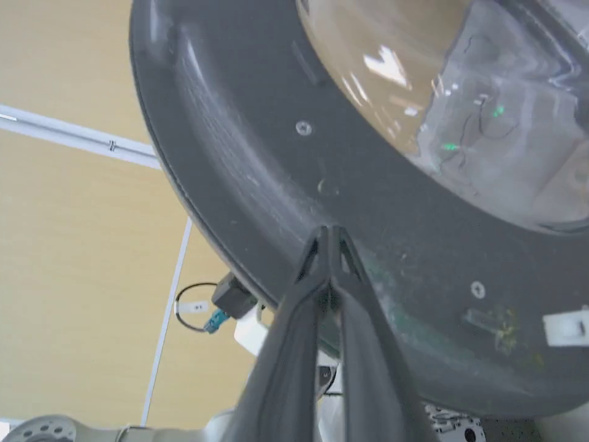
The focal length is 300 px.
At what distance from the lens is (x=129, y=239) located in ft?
3.156

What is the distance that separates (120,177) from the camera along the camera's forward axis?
35.34 inches

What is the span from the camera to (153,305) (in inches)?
36.99

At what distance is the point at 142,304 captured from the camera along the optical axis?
947mm

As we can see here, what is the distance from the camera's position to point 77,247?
3.021 ft

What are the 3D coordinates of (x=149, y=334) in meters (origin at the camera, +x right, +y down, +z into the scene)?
(-0.431, 0.337, 0.939)

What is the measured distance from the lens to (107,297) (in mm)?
946

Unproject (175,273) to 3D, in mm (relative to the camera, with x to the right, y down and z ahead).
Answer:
(-354, 156, 941)

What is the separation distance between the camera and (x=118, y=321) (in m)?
0.940

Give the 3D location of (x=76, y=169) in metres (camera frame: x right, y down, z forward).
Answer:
(-0.604, -0.145, 0.885)

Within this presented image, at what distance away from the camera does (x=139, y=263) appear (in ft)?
3.143

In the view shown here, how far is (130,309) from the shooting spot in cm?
94.3
